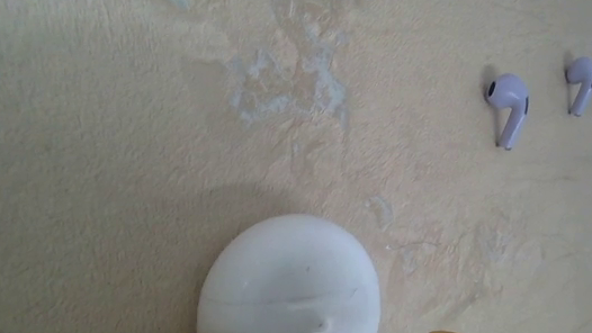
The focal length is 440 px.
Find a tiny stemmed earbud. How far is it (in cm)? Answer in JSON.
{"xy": [582, 70], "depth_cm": 24.8}
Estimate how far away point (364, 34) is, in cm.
14.8
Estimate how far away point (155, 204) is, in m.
0.102
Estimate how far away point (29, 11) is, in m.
0.087
